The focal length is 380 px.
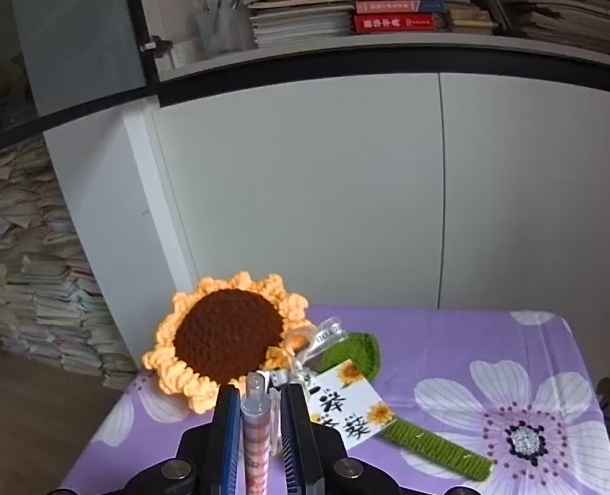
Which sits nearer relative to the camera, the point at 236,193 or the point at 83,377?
the point at 236,193

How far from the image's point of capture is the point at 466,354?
43.2 cm

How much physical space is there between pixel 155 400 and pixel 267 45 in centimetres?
61.8

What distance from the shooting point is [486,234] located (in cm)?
66.0

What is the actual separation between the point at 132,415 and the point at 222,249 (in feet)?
1.466

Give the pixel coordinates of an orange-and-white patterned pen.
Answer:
(254, 455)

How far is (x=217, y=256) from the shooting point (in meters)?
0.804

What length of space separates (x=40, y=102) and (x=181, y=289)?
0.501 meters

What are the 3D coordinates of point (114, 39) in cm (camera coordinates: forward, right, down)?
(55.1, -32.2, -38.7)

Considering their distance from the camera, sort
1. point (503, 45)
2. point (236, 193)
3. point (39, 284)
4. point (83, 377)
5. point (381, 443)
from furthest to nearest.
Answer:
1. point (83, 377)
2. point (39, 284)
3. point (236, 193)
4. point (503, 45)
5. point (381, 443)

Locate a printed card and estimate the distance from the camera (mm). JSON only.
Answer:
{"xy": [346, 406], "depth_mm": 352}

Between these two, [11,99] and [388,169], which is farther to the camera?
[388,169]

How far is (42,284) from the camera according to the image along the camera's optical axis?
1.037 meters

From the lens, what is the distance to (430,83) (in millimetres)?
560

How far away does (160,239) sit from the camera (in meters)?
0.732

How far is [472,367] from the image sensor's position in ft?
1.347

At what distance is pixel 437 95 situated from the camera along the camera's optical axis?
567mm

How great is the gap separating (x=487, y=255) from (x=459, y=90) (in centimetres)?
31.0

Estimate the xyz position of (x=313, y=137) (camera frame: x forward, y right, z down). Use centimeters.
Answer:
(64.5, 1.7, -19.1)
